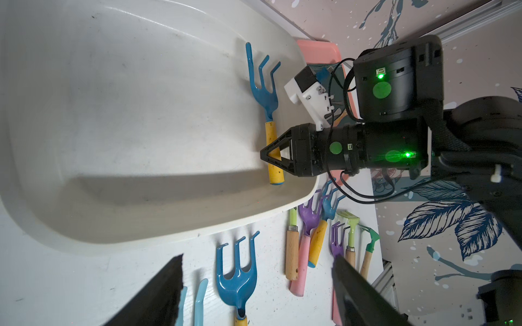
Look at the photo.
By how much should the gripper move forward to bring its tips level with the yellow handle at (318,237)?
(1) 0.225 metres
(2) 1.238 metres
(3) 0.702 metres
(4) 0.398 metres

(1) 0.225 metres

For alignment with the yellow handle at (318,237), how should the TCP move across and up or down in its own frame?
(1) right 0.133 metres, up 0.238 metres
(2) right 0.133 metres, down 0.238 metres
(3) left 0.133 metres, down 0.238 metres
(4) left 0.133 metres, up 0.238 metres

(2) right 0.133 metres, down 0.238 metres

